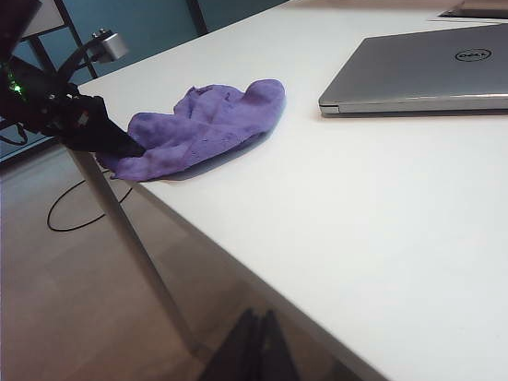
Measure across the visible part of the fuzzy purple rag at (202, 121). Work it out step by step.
Real size ≈ 23.6 cm
Edge pixels: (103, 165), (282, 87)
Apparent size = √((282 − 103)² + (165 − 87)²) = 195 px
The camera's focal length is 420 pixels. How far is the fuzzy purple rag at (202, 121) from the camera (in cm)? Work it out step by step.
Depth = focal length × real size / apparent size = 420 × 23.6 / 195 = 50.8 cm
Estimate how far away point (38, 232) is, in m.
1.820
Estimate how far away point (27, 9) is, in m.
0.386
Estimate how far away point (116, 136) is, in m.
0.460
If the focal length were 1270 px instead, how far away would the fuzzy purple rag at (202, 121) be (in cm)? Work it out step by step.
Depth = focal length × real size / apparent size = 1270 × 23.6 / 195 = 153.7 cm
